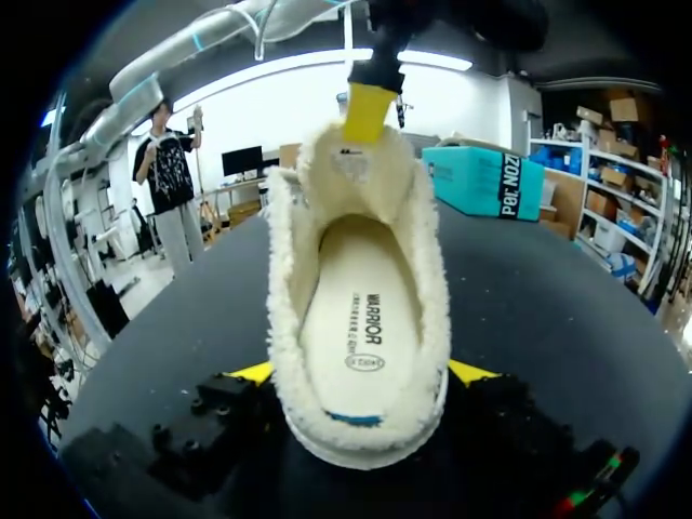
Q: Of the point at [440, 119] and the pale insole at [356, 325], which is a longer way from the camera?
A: point at [440, 119]
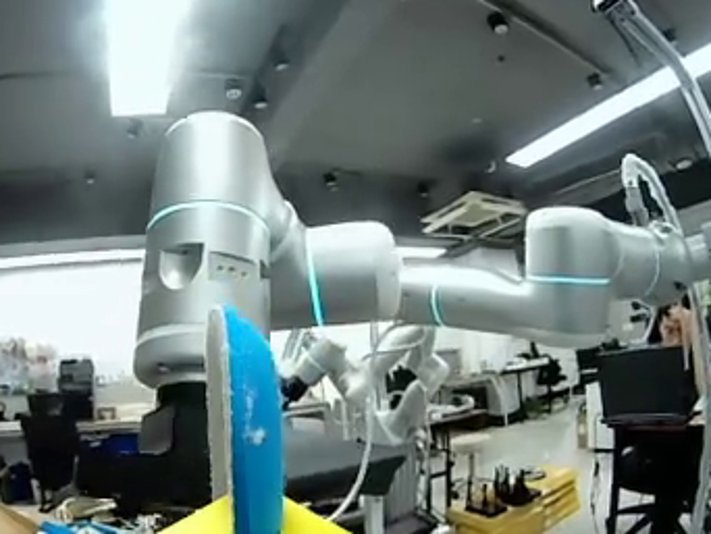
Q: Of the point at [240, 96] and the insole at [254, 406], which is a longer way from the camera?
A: point at [240, 96]
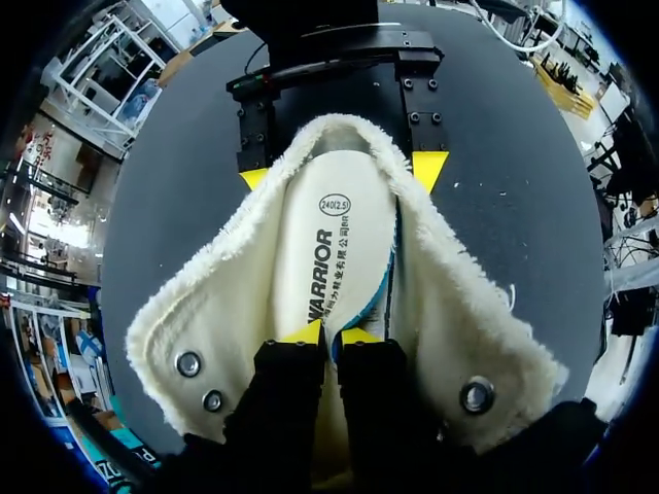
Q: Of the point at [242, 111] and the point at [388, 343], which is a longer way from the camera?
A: point at [242, 111]
